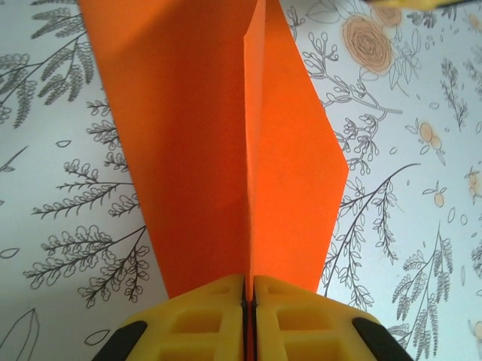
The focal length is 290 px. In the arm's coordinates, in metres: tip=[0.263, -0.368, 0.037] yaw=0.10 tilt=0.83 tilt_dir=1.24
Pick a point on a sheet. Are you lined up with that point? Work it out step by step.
Sheet: at (196, 150)
Where the gripper would land, going straight down: (228, 285)
Error right in the image ≈ -0.015 m
Error up in the image ≈ 0.051 m
Image right, in the arm's axes = (cos(yaw), sin(yaw)) = (cos(0.10), sin(0.10)) = (0.995, 0.100)
Image up, in the arm's axes = (-sin(yaw), cos(yaw)) = (-0.100, 0.995)
Move = error right × image right + error up × image up = -0.015 × (0.995, 0.100) + 0.051 × (-0.100, 0.995) = (-0.020, 0.049) m
Goal = tip + move = (0.263, -0.368) + (-0.020, 0.049) = (0.243, -0.319) m
Length of the move = √((-0.020)² + 0.049²) = 0.053 m
Lined up (within 0.02 m)? 0.053 ≥ 0.02, so no
